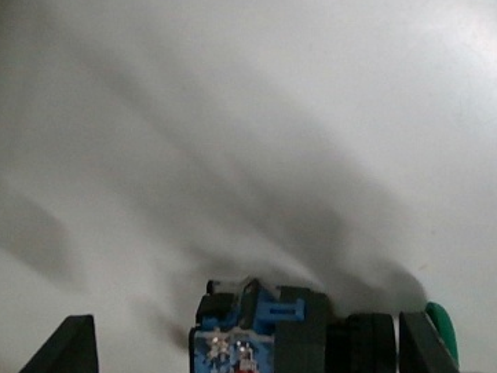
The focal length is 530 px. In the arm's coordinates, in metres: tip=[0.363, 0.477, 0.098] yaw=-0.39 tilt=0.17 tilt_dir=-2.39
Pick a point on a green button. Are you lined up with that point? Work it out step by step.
Green button: at (314, 359)
Going straight down, the gripper lands at: (247, 324)
Offset right in the picture ≈ 0.021 m
Offset up in the picture ≈ -0.003 m
Picture right, in the arm's axes = (cos(yaw), sin(yaw)) = (cos(-0.39), sin(-0.39)) = (0.925, -0.380)
Picture up, in the arm's axes = (-sin(yaw), cos(yaw)) = (0.380, 0.925)
Move = offset right × picture right + offset up × picture up = 0.021 × (0.925, -0.380) + (-0.003) × (0.380, 0.925) = (0.018, -0.011) m
New position = tip + move = (0.363, 0.477) + (0.018, -0.011) = (0.381, 0.466) m
Length of the move = √(0.018² + (-0.011)²) = 0.021 m
Lined up (within 0.02 m)? 0.021 ≥ 0.02, so no
